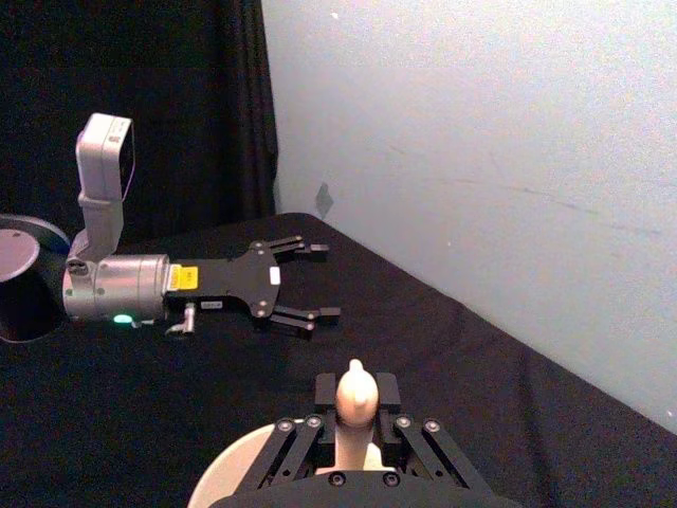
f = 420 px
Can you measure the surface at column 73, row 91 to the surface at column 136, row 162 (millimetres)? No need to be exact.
Approximately 164 mm
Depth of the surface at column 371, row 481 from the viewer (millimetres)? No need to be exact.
Approximately 97 mm
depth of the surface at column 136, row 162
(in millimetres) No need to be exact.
Approximately 863 mm
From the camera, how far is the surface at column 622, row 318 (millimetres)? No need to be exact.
Approximately 400 mm
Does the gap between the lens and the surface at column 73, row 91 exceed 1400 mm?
No
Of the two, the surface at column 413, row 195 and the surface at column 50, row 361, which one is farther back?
The surface at column 413, row 195
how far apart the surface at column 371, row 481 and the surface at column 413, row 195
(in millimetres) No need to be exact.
Approximately 543 mm
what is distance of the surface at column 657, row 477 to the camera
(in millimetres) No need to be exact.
Approximately 337 mm
